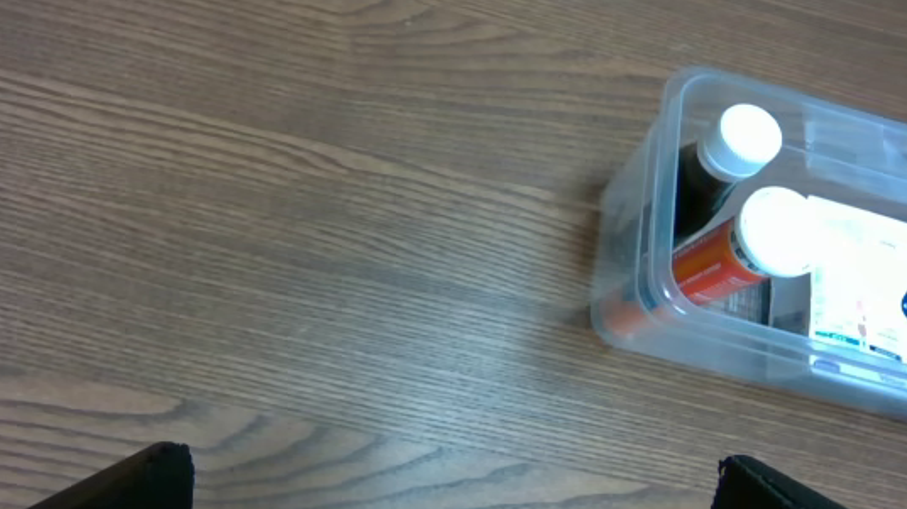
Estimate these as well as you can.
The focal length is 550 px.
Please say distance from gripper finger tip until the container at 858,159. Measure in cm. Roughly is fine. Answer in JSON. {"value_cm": 32}
